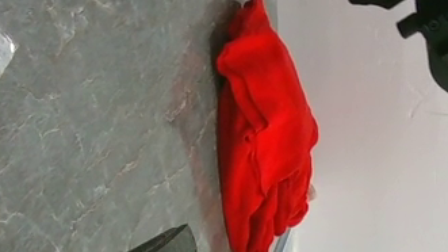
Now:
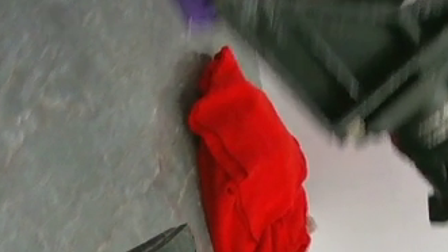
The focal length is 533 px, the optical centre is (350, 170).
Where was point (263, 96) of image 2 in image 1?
[286, 52]
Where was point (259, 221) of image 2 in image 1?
[269, 176]
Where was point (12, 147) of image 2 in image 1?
[64, 38]
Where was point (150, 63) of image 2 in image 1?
out of view
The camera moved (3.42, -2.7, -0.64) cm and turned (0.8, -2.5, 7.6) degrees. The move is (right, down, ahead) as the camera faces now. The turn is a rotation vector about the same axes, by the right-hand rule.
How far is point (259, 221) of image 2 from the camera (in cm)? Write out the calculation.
In image 1: (269, 176)
Lens distortion: small
With the camera's turn undone = (269, 176) rotated by (-0.8, 2.5, -7.6) degrees = (295, 192)
Disparity in x = 295 − 259 = 36 px
Pixels from centre = 295 − 350 = -55 px
Depth = (focal length × move right − pixels from centre × move ahead) / disparity = (533 × 3.42 − (-55) × (-0.64)) / 36 = (1822.86 − 35.2) / 36 = 1787.66 / 36 = 49.7 cm
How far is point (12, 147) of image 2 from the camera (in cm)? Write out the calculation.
In image 1: (64, 38)
Lens distortion: small
With the camera's turn undone = (64, 38) rotated by (-0.8, 2.5, -7.6) degrees = (80, 85)
Disparity in x = 80 − 12 = 68 px
Pixels from centre = 80 − 350 = -270 px
Depth = (focal length × move right − pixels from centre × move ahead) / disparity = (533 × 3.42 − (-270) × (-0.64)) / 68 = (1822.86 − 172.8) / 68 = 1650.06 / 68 = 24.3 cm
